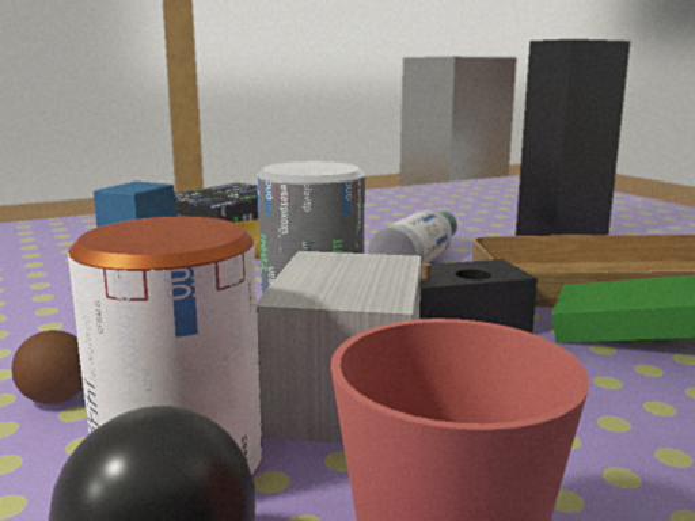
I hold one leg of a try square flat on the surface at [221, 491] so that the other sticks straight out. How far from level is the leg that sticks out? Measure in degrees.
27
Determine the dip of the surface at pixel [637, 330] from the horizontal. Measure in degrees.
90
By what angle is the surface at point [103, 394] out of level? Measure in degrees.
90
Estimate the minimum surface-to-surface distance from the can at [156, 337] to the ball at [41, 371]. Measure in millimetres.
49
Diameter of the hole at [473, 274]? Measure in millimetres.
25
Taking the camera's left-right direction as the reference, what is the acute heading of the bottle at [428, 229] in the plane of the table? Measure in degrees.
62
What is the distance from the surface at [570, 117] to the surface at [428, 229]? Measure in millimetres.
178
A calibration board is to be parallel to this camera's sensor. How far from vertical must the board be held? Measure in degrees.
16
